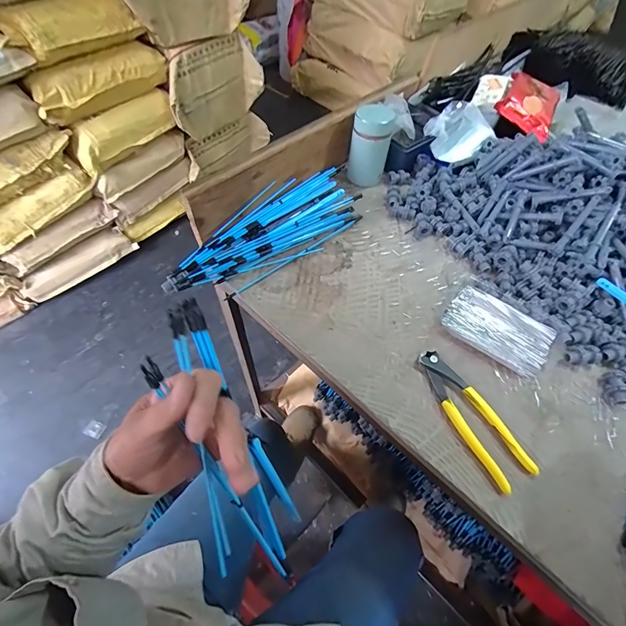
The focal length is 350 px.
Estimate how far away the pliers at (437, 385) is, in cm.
40.7
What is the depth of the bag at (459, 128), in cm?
62.1
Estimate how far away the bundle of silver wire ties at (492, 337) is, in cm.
46.9
